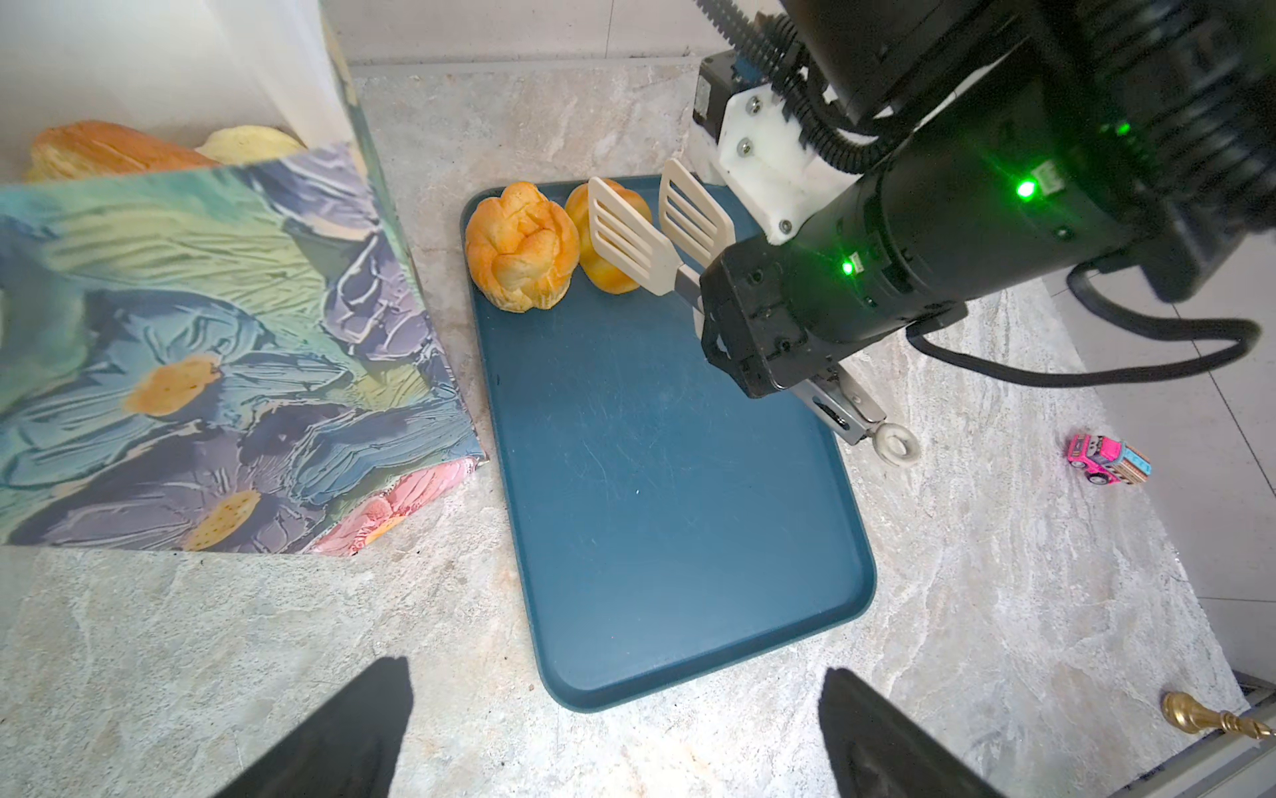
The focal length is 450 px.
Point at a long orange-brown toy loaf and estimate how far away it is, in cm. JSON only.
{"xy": [520, 234], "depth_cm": 32.8}
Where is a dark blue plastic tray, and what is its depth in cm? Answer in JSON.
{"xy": [693, 544], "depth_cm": 34.0}
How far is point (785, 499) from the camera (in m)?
0.363
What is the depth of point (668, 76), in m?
0.458
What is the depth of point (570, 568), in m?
0.320
